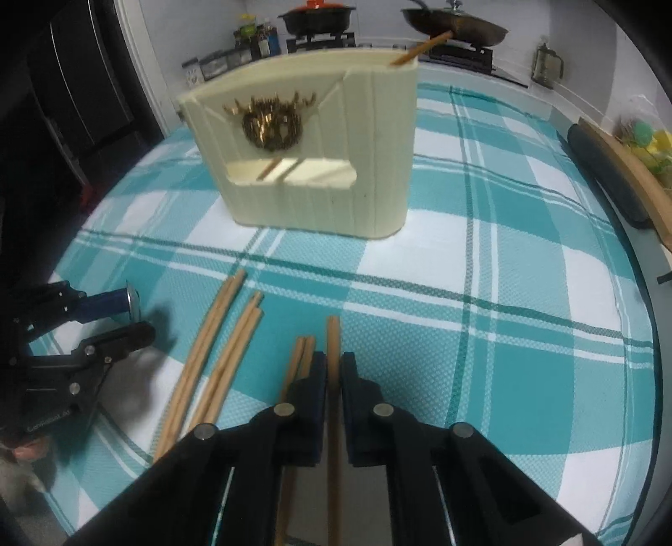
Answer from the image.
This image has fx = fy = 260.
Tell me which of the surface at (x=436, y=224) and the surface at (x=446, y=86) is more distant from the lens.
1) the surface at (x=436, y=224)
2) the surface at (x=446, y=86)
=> 2) the surface at (x=446, y=86)
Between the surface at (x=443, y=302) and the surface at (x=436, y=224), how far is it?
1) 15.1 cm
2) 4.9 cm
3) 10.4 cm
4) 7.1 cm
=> 4) 7.1 cm
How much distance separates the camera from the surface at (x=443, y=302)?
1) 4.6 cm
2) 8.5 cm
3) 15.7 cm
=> 3) 15.7 cm
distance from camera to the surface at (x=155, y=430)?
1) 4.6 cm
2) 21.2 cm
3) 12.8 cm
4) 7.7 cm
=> 3) 12.8 cm
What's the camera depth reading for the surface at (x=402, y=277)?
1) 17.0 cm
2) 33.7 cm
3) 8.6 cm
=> 1) 17.0 cm
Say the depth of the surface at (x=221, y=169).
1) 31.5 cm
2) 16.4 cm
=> 2) 16.4 cm
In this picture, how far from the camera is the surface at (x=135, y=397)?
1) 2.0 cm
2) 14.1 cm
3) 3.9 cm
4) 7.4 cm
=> 2) 14.1 cm
